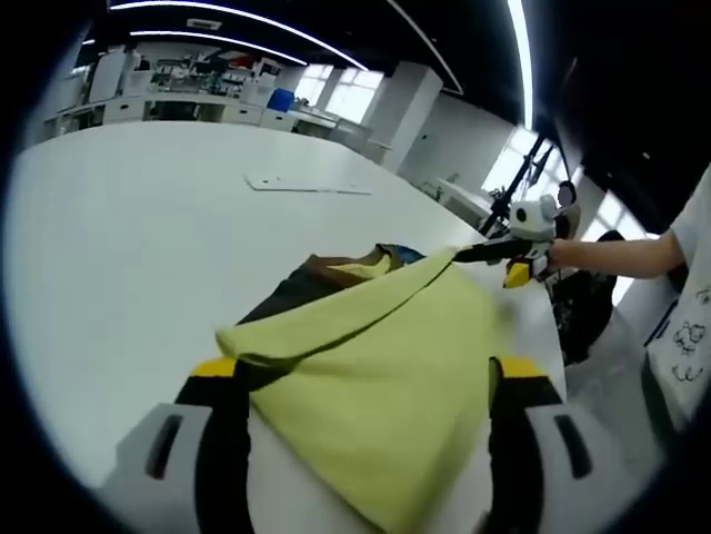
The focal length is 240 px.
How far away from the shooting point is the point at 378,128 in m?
4.058

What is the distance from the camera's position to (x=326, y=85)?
5.207 meters

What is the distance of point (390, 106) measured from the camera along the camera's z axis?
3.817 m

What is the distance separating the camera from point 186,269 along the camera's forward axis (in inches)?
6.17

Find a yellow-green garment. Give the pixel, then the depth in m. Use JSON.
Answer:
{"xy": [389, 334], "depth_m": 0.204}

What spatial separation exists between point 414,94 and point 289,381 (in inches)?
185.96

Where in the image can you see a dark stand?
[583, 306]

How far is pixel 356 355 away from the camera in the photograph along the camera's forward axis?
0.554 ft

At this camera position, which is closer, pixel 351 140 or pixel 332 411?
pixel 332 411

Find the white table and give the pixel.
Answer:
(144, 223)

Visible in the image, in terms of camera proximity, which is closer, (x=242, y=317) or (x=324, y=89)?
(x=242, y=317)

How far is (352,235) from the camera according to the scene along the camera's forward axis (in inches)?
13.16

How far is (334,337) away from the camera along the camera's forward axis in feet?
0.557

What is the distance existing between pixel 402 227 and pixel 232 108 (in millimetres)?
2118

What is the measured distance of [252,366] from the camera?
123 millimetres

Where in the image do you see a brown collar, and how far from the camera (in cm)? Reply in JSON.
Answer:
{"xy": [333, 267], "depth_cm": 24.0}

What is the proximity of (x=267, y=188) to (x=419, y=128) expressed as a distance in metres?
4.817

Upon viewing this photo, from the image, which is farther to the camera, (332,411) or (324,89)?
(324,89)

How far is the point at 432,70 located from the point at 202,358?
16.877 feet

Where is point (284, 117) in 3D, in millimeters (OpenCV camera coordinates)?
(-825, -1462, 1972)

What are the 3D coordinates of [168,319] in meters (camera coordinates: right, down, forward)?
(-0.139, 0.041, 0.117)
